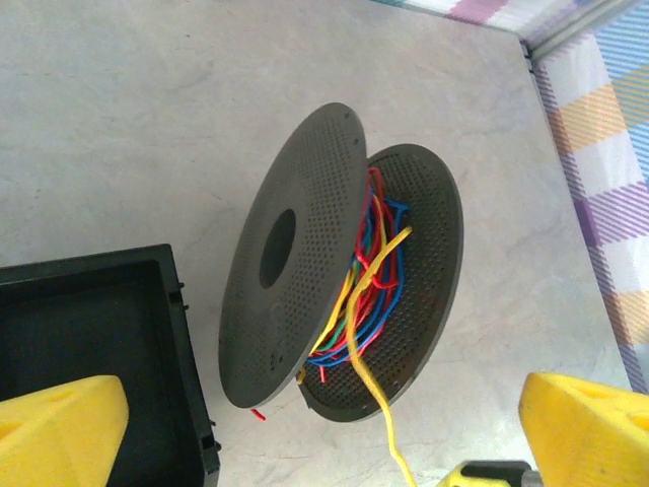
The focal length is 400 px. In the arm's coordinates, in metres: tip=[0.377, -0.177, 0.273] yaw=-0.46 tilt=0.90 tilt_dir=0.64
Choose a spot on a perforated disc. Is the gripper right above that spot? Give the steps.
Perforated disc: pixel (296, 240)
Going straight down, the gripper lands at: (165, 381)
Offset right in the image ≈ 0.046 m
Offset up in the image ≈ 0.076 m
Image right, in the arm's axes = (cos(yaw), sin(yaw)) = (cos(-0.46), sin(-0.46)) = (0.896, -0.444)
Image up, in the arm's axes = (-sin(yaw), cos(yaw)) = (0.444, 0.896)
Move = offset right * image right + offset up * image up = 0.046 * (0.896, -0.444) + 0.076 * (0.444, 0.896) = (0.075, 0.048) m
Target = tip + move = (0.377, -0.177) + (0.075, 0.048) = (0.452, -0.129) m
Length of the move = sqrt(0.075^2 + 0.048^2) = 0.089 m
Lined up (within 0.02 m)? 0.089 >= 0.02, so no
